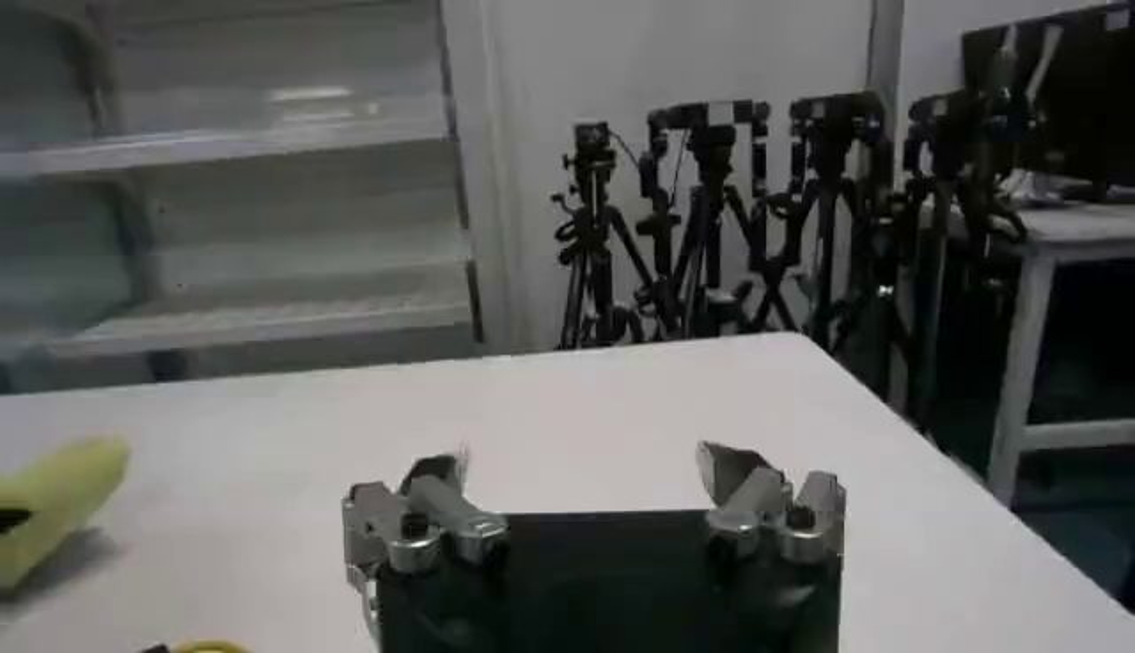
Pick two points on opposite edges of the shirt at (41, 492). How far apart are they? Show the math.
Real span: about 5.4 cm
Endpoints: (19, 468), (75, 531)
Span in pixels = sqrt((75 - 19)^2 + (531 - 468)^2) = 84 px
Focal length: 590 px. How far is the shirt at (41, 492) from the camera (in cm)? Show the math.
Depth = focal length * real span / span in pixels = 590 * 5.4 / 84 = 37.9 cm
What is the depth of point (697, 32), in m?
1.580
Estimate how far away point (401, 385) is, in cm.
67.7
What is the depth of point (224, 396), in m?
0.694
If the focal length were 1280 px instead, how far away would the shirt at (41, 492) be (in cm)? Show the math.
Depth = focal length * real span / span in pixels = 1280 * 5.4 / 84 = 82.3 cm
